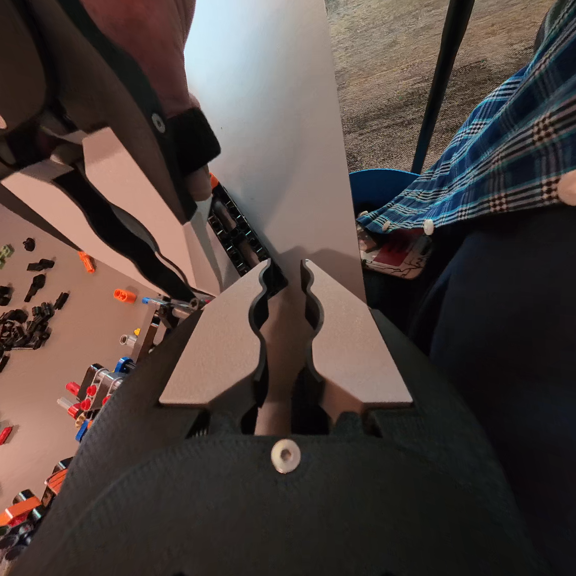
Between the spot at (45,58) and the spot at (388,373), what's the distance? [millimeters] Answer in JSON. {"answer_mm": 135}
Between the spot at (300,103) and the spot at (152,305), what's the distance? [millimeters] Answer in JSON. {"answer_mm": 187}
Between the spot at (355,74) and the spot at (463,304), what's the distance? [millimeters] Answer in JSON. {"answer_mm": 1400}
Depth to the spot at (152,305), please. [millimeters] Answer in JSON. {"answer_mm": 168}
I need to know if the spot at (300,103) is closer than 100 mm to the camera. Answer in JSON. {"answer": false}
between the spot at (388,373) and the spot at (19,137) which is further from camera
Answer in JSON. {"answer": "spot at (19,137)"}
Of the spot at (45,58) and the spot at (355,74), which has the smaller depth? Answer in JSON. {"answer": "spot at (45,58)"}
